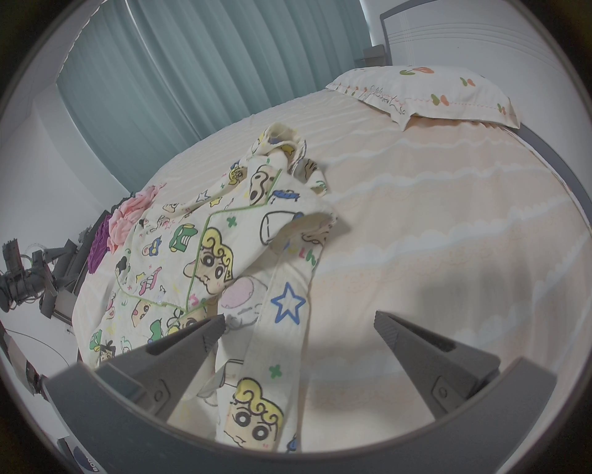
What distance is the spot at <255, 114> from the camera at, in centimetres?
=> About 81.7 centimetres
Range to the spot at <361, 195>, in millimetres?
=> About 149 millimetres
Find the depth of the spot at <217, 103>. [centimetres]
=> About 101.5 centimetres
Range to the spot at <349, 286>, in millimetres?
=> About 103 millimetres
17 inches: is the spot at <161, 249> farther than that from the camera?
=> No
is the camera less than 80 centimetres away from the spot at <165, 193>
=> Yes
